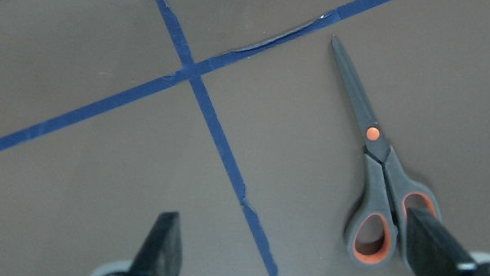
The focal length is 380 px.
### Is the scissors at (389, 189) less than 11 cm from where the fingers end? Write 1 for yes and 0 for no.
0

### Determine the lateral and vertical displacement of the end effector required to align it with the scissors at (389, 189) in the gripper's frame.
right 8.6 cm; down 4.0 cm

